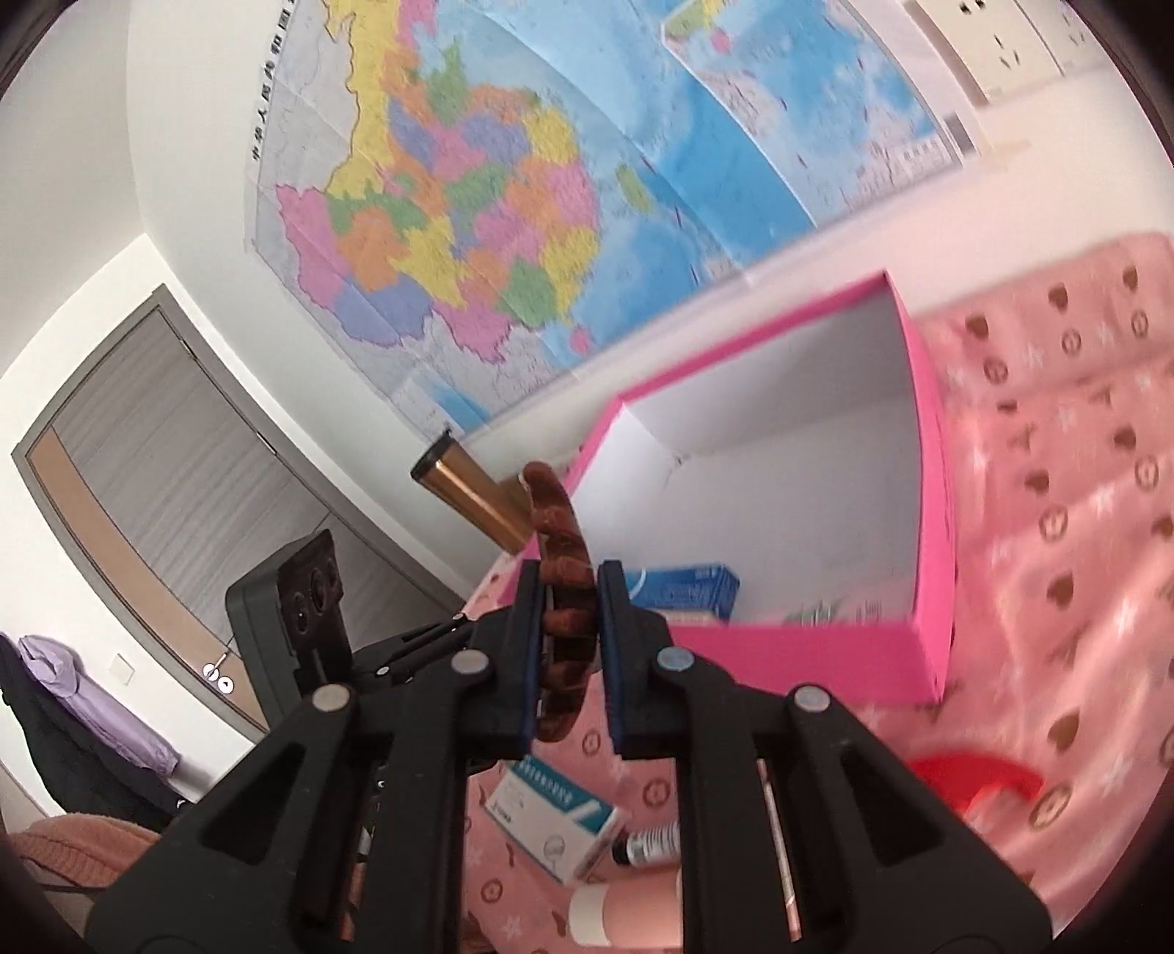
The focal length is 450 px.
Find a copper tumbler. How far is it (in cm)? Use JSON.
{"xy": [446, 468], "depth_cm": 59.0}
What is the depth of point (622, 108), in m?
0.263
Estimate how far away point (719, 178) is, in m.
0.274
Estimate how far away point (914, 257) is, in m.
0.231
